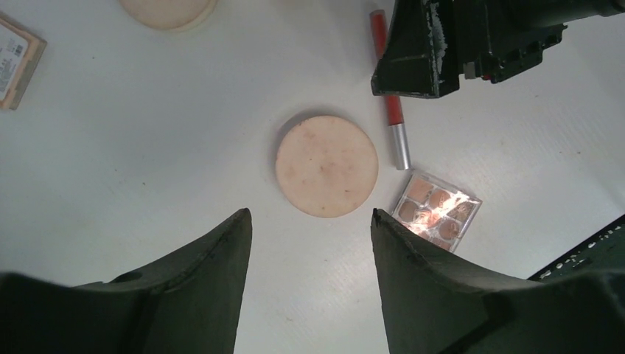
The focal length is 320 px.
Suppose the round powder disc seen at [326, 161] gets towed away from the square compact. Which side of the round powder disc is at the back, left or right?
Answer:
Right
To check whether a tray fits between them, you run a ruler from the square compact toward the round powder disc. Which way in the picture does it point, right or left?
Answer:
Left
